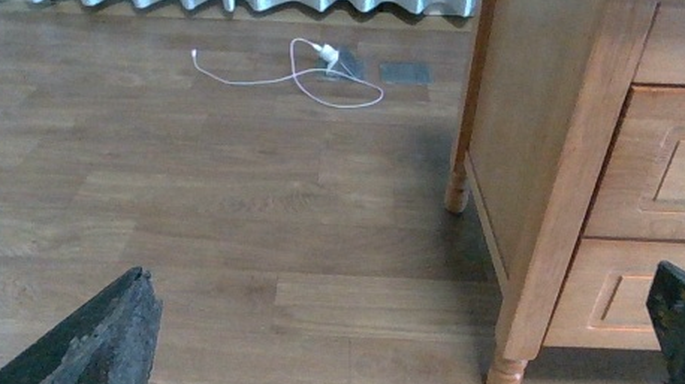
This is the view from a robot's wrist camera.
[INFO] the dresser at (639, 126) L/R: Right.
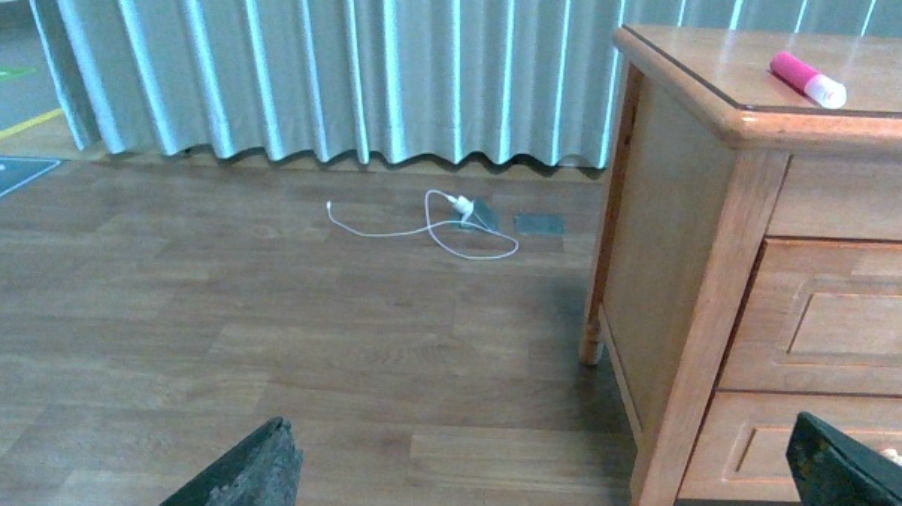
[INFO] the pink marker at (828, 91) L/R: Right.
